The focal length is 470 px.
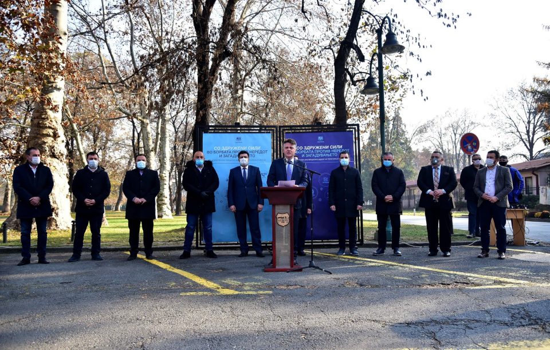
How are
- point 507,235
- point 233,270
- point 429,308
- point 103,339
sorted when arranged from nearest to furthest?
point 103,339 → point 429,308 → point 233,270 → point 507,235

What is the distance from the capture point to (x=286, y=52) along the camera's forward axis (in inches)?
870

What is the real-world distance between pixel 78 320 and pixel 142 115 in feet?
81.2

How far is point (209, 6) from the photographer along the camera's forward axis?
15.3 meters

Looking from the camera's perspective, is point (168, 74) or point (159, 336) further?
point (168, 74)

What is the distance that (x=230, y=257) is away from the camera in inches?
392

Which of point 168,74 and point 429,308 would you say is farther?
point 168,74

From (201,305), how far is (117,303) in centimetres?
98

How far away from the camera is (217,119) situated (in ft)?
102

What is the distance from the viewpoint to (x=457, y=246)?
11.4 metres

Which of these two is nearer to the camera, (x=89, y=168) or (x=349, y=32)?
(x=89, y=168)

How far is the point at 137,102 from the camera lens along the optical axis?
21000 mm

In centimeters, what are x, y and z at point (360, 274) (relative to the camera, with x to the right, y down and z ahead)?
(131, 154, 720)

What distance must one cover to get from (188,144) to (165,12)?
1769 cm

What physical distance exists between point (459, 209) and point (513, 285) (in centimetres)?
4127

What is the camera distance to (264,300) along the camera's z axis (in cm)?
545

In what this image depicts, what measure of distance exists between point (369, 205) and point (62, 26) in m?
67.6

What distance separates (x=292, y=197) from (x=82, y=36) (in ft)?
67.6

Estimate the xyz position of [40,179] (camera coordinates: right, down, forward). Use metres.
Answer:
(-4.66, 0.09, 9.27)

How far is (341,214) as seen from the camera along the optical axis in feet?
33.0

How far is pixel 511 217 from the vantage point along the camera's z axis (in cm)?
1122

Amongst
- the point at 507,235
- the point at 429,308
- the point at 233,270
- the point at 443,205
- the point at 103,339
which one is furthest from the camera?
the point at 507,235

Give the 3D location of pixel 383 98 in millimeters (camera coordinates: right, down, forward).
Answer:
(3142, -2214, 13500)
